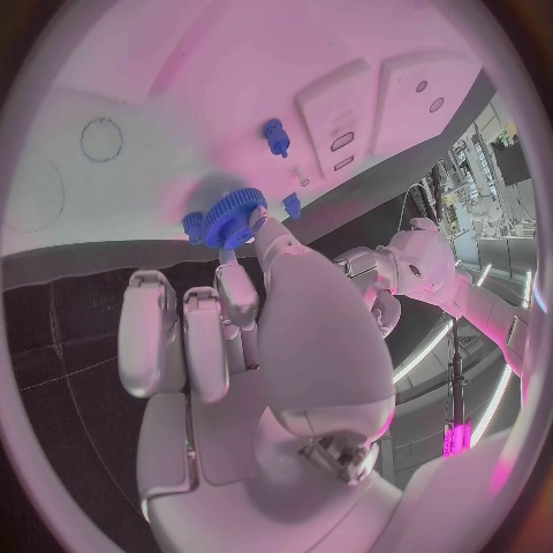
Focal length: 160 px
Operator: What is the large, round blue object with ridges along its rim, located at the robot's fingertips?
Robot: A gear
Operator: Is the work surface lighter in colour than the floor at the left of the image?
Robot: Yes, it is lighter
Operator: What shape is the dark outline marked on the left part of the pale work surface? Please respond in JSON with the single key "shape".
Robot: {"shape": "circle"}
Operator: Please report the distance between the lens and the point at 317,135. Answer in centimeters. Reply in plain English.
Robot: Looks like 10 centimeters.
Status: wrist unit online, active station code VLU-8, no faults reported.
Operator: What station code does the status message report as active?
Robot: VLU-8
Operator: Estimate the real-world distance between the small blue peg at pixel 275,137 and the point at 379,159. Answer in centimeters. Reply in plain English.
Robot: I get 19 centimeters.
